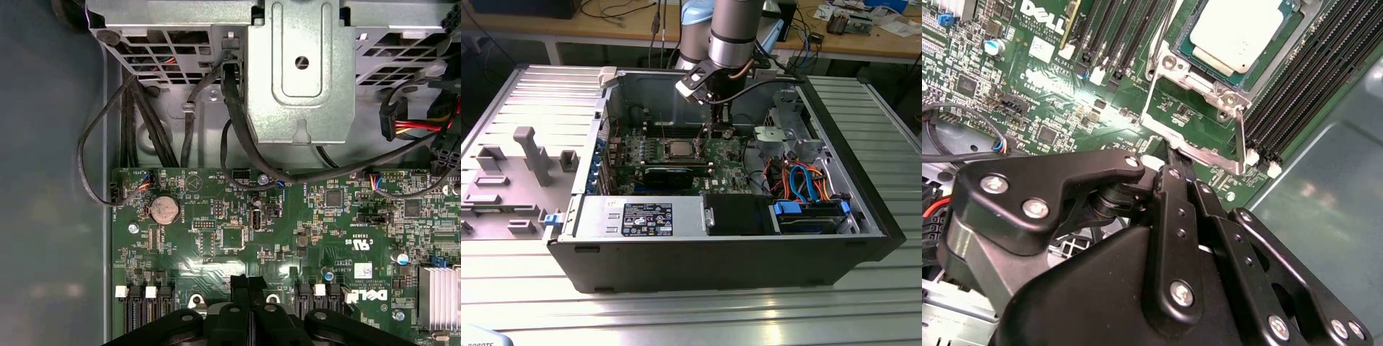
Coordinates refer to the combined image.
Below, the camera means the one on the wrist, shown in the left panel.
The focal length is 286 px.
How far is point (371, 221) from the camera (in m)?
0.200
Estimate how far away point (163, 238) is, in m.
0.208
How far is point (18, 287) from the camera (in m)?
0.120
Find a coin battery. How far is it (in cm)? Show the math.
Pixel: (163, 209)
Endpoints: (154, 199), (175, 220)
Size in pixels = sqrt((175 - 154)^2 + (220 - 199)^2) = 30 px
True size: about 2.1 cm
Depth = focal length * true size / size in pixels = 286 * 2.1 / 30 = 20.0 cm
